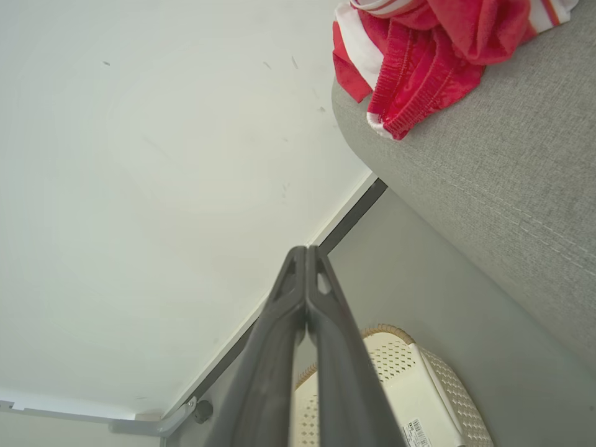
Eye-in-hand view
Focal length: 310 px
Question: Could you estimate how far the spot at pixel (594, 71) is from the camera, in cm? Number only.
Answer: 13.0

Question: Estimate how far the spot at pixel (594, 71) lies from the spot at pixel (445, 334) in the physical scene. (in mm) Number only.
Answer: 439

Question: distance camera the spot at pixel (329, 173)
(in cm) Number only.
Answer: 66.5

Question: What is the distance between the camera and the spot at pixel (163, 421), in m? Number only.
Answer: 0.950

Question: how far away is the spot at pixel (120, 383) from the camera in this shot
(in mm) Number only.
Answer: 906

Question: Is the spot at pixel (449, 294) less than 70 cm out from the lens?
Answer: yes

